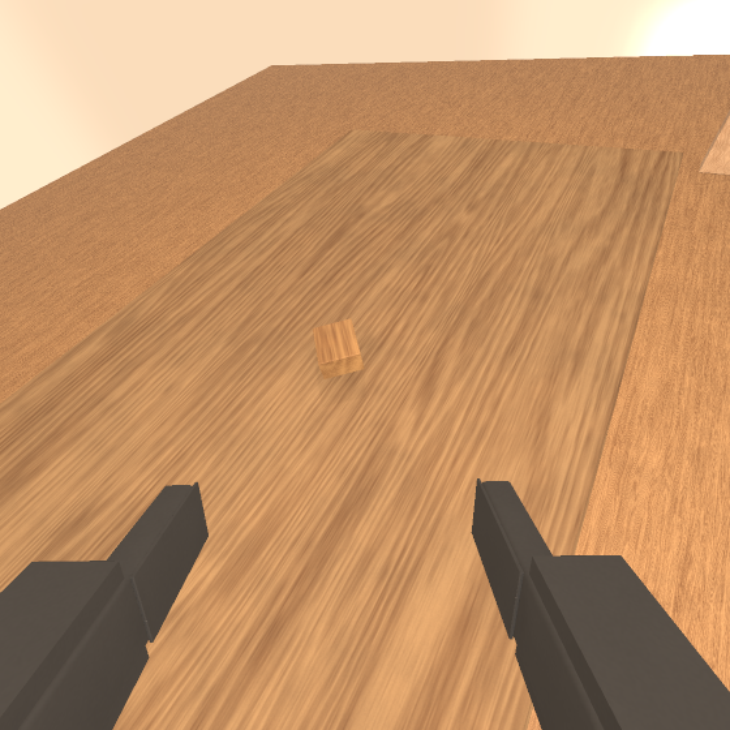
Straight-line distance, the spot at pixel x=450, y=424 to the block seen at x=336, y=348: 11.5 centimeters.
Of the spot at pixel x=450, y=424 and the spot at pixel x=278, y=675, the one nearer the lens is the spot at pixel x=278, y=675.
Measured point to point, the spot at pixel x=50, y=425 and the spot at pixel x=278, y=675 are 31.2 centimeters apart.
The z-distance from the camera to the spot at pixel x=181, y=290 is 45.4 centimeters.
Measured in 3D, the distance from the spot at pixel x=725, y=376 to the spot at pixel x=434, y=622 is 161.5 centimeters.
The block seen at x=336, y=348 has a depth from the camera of 32.3 centimeters.
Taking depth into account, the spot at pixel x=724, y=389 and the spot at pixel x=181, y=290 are 165.7 centimeters apart.
